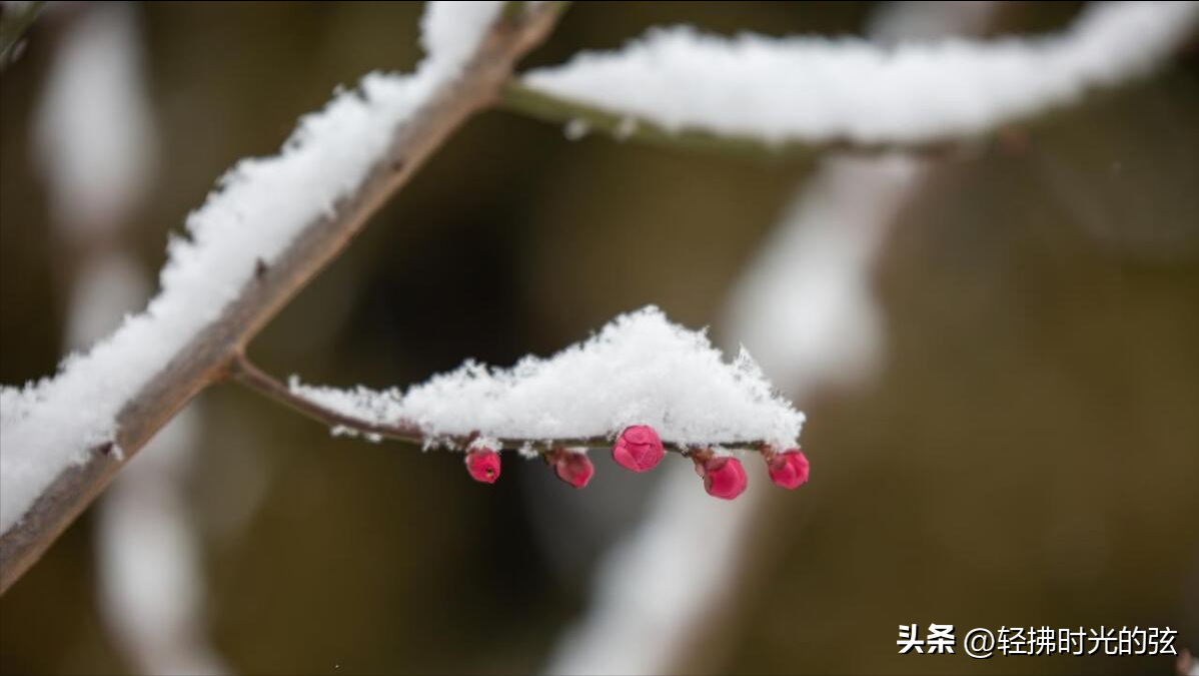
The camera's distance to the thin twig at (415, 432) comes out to 7 in.
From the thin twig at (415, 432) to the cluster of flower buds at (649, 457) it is 1 in.
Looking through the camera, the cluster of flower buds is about 6 in away.
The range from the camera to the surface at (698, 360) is 7 in.
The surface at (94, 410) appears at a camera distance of 7 in.
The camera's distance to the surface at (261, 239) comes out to 8 in.
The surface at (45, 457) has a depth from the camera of 7 in.
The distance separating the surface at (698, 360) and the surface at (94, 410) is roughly 3 in.
